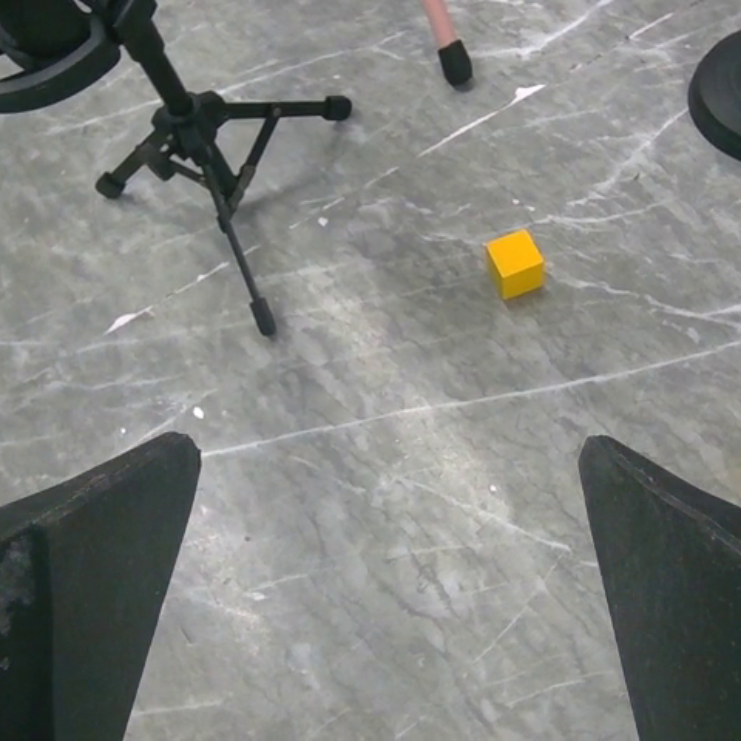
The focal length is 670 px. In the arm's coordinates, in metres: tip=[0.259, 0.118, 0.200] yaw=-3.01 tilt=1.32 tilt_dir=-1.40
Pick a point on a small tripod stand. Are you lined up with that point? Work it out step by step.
Small tripod stand: at (198, 150)
Going straight down, the gripper lands at: (457, 580)
Gap right in the picture ≈ -0.129 m
Gap up in the picture ≈ 0.220 m
Picture right, in the arm's axes = (cos(yaw), sin(yaw)) = (cos(-3.01), sin(-3.01)) = (-0.991, -0.131)
Picture up, in the arm's axes = (-sin(yaw), cos(yaw)) = (0.131, -0.991)
Move = gap right × picture right + gap up × picture up = -0.129 × (-0.991, -0.131) + 0.220 × (0.131, -0.991) = (0.157, -0.201) m
Goal = tip + move = (0.259, 0.118) + (0.157, -0.201) = (0.416, -0.083) m
Distance to move = √(0.157² + (-0.201)²) = 0.255 m
Lined up (within 0.02 m)? 0.255 ≥ 0.02, so no
